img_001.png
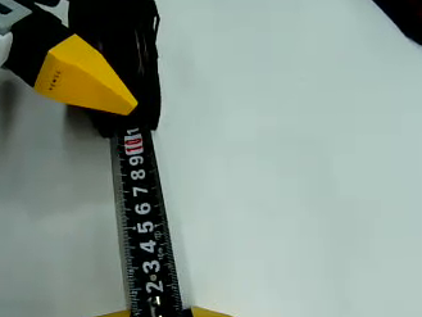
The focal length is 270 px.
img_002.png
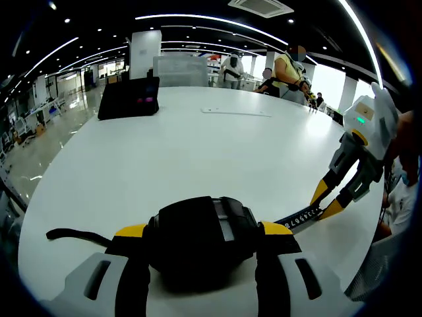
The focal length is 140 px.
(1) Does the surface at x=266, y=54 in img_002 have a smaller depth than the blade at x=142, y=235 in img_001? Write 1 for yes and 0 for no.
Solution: 0
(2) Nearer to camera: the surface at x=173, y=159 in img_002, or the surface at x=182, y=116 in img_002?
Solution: The surface at x=173, y=159 in img_002.
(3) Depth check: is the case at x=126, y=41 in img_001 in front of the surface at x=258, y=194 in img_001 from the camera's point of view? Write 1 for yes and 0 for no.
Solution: 1
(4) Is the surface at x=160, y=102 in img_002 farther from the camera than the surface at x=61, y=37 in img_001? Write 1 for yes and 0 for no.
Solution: 1
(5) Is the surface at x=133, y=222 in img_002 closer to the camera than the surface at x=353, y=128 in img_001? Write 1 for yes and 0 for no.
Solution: 1
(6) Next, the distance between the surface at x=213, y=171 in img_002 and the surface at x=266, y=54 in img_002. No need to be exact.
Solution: 7422mm.
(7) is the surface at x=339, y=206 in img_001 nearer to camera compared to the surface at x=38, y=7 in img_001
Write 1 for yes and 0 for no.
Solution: 0
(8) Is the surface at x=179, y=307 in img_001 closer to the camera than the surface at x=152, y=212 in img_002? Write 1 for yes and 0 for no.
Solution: 1
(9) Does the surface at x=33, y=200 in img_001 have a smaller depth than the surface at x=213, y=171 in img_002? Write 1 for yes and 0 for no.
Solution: 1
